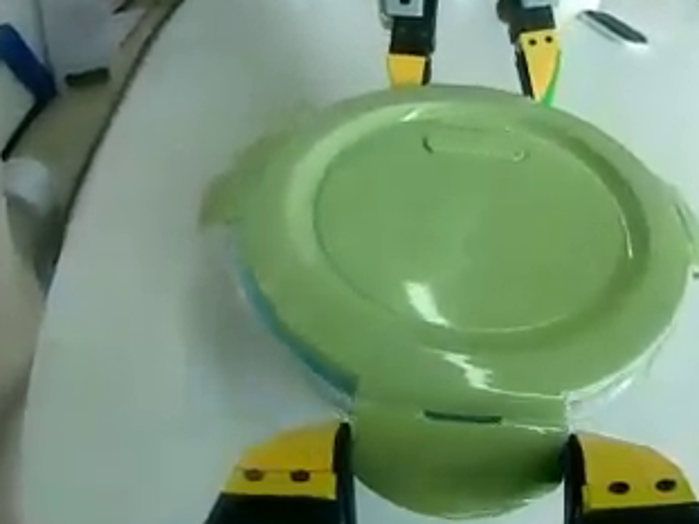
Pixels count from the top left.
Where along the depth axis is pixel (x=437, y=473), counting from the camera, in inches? About 4.1 inches.
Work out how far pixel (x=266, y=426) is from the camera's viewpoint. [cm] Close to 18.7 centimetres.
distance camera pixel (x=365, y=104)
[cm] Roughly 20.9 centimetres.
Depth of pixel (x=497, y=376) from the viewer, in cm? Pixel (x=497, y=376) sits about 11.6 centimetres away.
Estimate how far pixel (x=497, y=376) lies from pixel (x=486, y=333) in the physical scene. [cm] Around 1.7 centimetres.
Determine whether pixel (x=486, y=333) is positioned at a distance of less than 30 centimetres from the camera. Yes
